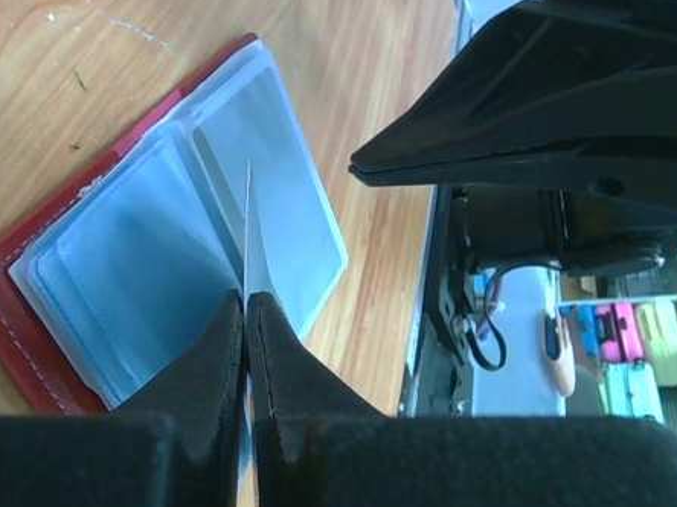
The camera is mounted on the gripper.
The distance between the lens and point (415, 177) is 22.7 centimeters.
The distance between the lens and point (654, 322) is 416.6 centimeters.
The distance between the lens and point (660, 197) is 20.4 centimeters.
